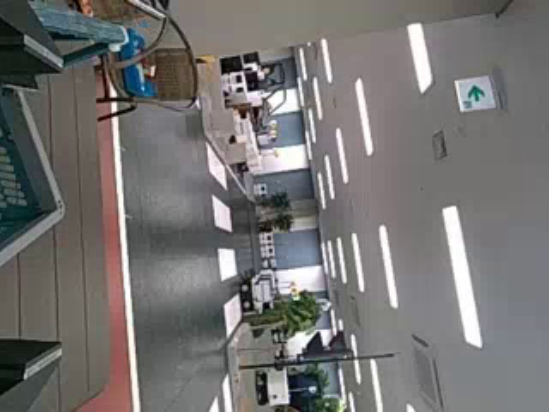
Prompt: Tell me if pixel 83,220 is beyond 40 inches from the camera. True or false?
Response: False.

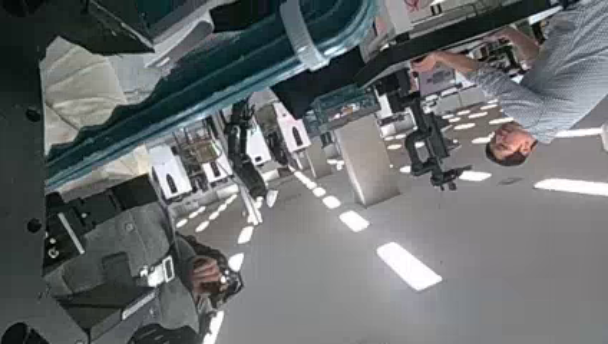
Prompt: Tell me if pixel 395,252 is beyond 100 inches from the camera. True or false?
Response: True.

